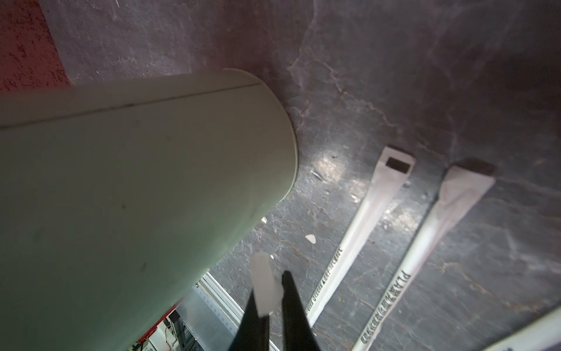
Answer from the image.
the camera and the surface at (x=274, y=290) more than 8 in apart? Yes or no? no
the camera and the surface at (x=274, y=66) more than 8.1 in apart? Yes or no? no
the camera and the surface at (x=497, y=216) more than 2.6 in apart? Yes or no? yes
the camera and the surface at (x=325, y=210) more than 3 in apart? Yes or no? yes
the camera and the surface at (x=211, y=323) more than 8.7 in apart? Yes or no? yes
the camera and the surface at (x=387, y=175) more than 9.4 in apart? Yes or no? no
